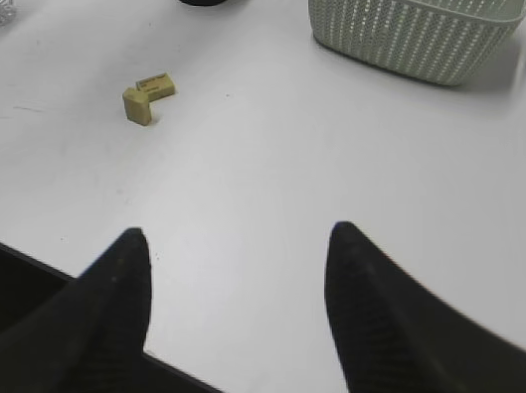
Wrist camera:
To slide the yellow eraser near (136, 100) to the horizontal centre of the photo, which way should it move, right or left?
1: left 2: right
2

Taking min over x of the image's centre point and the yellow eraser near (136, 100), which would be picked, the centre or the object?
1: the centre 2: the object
2

